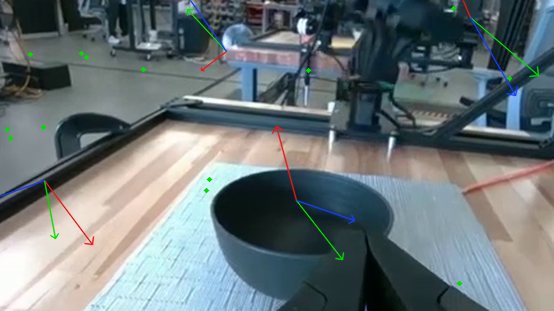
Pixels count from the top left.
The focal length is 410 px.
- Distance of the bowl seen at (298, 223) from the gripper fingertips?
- Approx. 307 millimetres
